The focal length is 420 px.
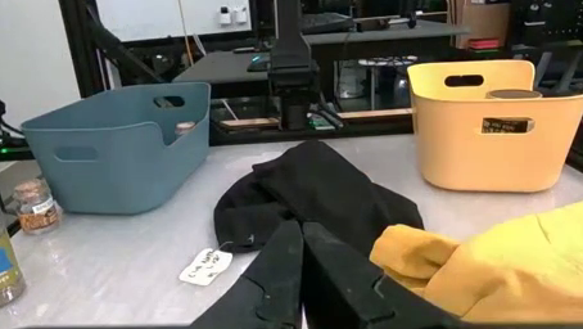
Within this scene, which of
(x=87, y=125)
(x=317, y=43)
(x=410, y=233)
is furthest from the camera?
(x=317, y=43)

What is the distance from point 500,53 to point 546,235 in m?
2.314

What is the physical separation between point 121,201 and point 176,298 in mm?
189

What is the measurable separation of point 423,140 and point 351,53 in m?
0.650

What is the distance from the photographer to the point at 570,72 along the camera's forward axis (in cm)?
291.5

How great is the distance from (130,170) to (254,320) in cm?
46.2

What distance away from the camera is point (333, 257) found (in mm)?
84

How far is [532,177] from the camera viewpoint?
1.654 feet

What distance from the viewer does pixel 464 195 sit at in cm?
52.1

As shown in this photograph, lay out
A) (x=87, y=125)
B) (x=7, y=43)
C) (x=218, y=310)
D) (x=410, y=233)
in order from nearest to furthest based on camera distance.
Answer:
(x=218, y=310) < (x=410, y=233) < (x=87, y=125) < (x=7, y=43)

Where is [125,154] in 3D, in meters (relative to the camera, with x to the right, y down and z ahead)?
(-0.192, -0.011, 0.470)

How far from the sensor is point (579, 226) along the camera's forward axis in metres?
0.361

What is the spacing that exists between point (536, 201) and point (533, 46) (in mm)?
2220

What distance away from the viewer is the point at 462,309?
310mm

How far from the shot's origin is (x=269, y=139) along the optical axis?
76.6cm

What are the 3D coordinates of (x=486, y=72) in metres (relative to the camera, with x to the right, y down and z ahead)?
(0.315, -0.149, 0.705)

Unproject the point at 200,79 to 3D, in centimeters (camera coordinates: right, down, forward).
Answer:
(-26.3, -24.7, 120.1)

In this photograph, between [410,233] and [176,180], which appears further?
[176,180]

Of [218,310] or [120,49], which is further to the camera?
[120,49]

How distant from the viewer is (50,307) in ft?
1.157

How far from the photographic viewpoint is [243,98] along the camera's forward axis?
117.5cm

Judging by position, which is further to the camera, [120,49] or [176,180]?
[120,49]

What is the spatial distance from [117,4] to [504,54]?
271.2 centimetres
